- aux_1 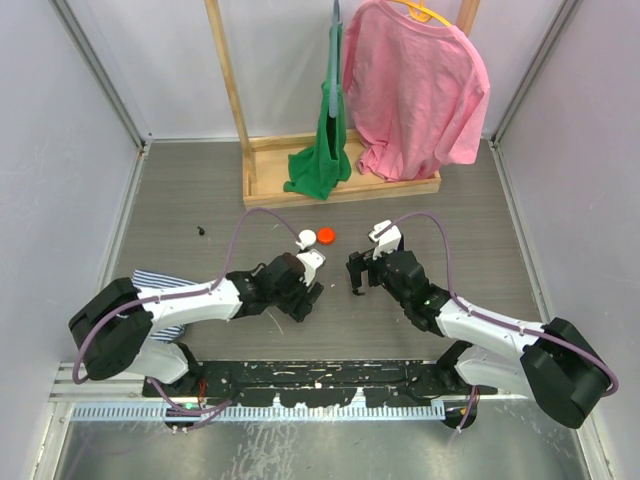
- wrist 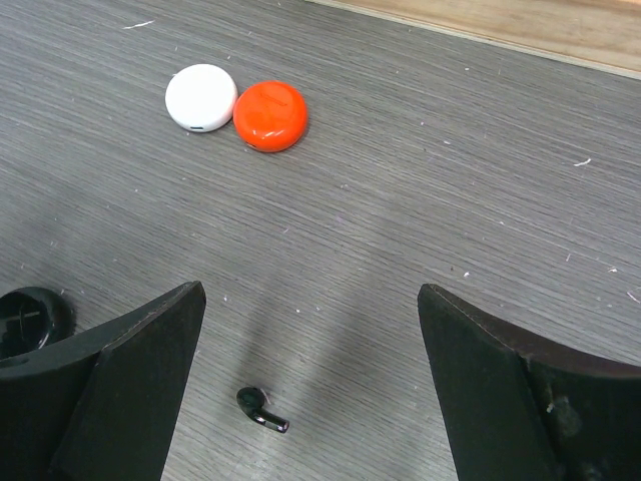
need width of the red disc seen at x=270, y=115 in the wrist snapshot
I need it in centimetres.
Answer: Something like 4.8 cm.
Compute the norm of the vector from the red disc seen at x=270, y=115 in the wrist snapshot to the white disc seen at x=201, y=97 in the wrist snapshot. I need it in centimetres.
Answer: ~5.2 cm
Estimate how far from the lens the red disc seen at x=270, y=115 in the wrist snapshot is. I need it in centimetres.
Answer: About 25.4 cm.
